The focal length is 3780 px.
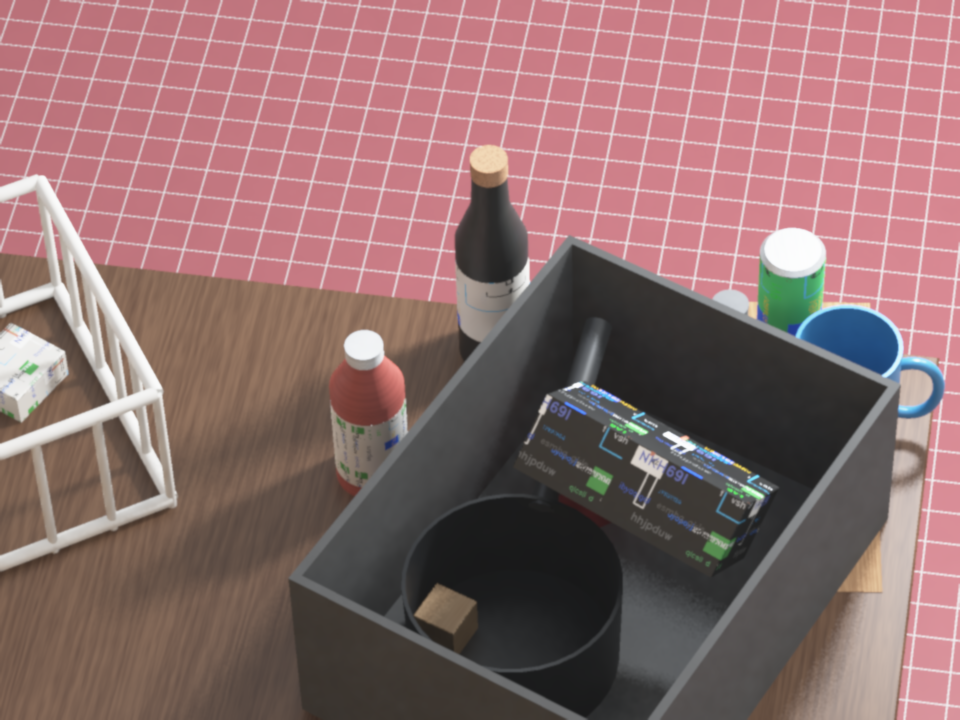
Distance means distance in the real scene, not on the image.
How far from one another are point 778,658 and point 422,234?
4.142 feet

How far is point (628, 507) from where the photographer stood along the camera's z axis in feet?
9.346

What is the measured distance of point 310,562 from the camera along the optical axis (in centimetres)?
281.8

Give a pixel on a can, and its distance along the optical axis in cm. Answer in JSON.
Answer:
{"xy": [790, 279], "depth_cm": 304.2}

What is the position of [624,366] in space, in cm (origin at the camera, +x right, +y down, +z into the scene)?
(11.8, 0.5, 309.1)

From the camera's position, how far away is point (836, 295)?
13.223ft

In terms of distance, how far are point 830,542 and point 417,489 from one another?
1.059 ft

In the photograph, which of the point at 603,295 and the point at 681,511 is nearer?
the point at 681,511

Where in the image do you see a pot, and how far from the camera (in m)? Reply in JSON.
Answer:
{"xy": [531, 579], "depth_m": 3.005}

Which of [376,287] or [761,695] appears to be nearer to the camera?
[761,695]

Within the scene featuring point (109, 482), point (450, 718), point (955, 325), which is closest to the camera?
point (450, 718)

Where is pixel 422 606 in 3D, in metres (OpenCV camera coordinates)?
(-0.045, 0.192, 2.946)

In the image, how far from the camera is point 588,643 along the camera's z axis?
285.2cm

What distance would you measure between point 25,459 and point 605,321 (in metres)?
0.495

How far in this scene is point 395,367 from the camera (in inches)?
118.25

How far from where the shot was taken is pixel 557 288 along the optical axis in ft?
9.932

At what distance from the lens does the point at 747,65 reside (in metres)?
4.253

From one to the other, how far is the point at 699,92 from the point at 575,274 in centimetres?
122.0

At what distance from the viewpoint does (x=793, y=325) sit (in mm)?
3085
